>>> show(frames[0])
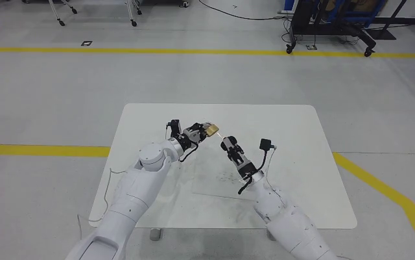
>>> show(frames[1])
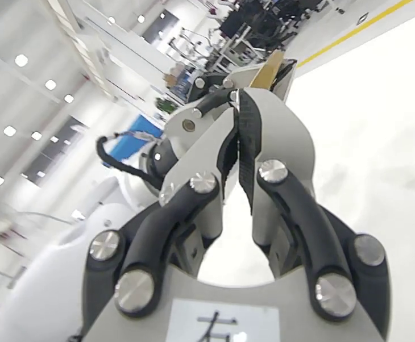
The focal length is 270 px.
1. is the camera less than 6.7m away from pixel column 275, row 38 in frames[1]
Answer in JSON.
{"answer": true}
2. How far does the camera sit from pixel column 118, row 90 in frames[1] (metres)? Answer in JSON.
{"answer_m": 6.20}
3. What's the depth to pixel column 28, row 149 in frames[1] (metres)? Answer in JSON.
{"answer_m": 6.05}
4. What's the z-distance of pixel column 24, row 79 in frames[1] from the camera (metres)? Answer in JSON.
{"answer_m": 4.58}
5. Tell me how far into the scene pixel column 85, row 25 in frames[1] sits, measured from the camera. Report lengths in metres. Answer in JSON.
{"answer_m": 4.48}
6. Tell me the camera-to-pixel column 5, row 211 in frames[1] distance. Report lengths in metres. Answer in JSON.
{"answer_m": 6.01}
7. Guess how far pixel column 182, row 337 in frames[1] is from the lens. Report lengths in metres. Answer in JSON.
{"answer_m": 0.07}
